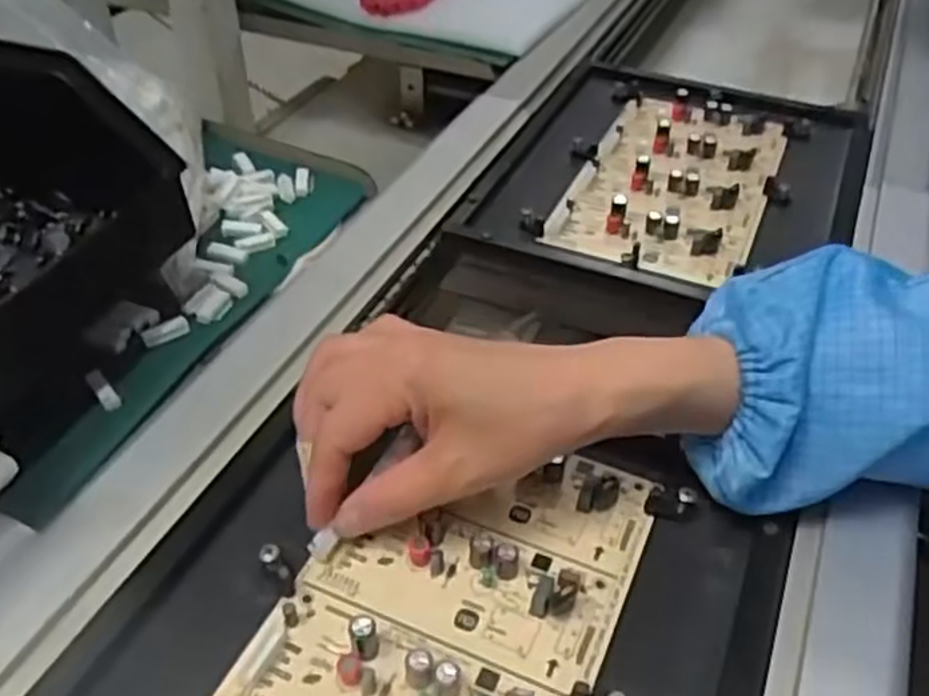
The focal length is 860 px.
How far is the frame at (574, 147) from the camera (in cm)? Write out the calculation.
Endpoints: (484, 174), (859, 195)
True size ~ 26.5 cm
Apparent size = sqrt((859 - 484)**2 + (195 - 174)**2) = 376 px
Distance from the camera = focal length * true size / apparent size = 860 * 26.5 / 376 = 60.6 cm
